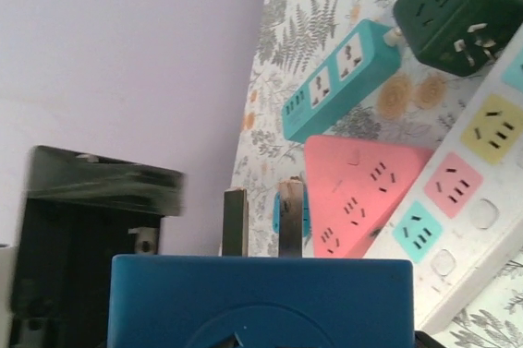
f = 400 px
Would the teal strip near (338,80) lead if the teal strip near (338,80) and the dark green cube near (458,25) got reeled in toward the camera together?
no
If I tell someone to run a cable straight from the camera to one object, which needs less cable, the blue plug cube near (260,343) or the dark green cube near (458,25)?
the blue plug cube
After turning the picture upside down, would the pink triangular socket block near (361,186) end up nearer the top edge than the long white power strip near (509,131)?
yes
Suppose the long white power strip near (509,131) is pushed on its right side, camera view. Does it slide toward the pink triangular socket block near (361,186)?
yes
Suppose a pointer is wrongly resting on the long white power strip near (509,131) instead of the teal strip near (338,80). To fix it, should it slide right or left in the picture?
left
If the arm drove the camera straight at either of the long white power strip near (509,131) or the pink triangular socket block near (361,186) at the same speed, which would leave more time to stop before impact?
the pink triangular socket block
